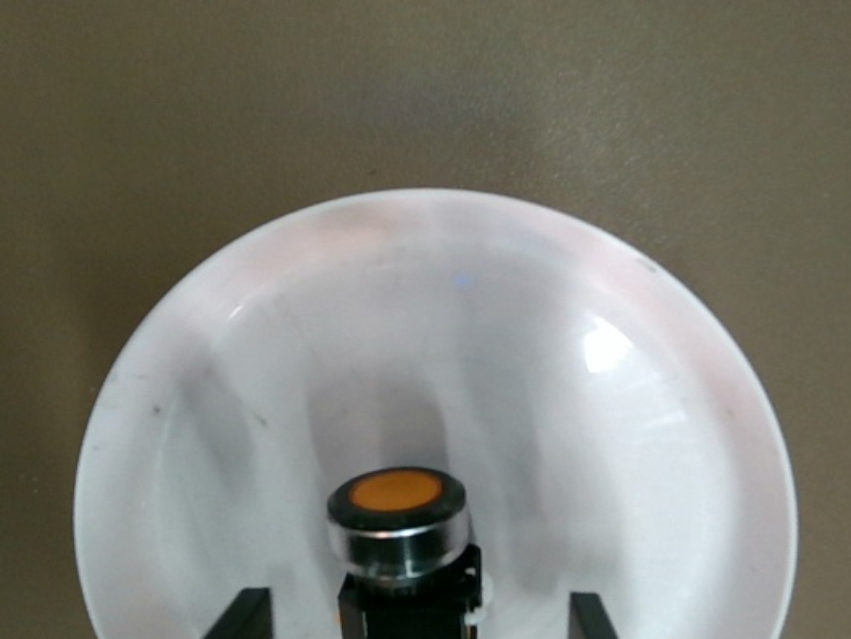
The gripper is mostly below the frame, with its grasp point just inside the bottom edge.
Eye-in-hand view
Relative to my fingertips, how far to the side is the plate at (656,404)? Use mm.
61 to the right

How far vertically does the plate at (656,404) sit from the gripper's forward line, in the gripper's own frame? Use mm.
56 up

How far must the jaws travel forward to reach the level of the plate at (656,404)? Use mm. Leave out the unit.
5

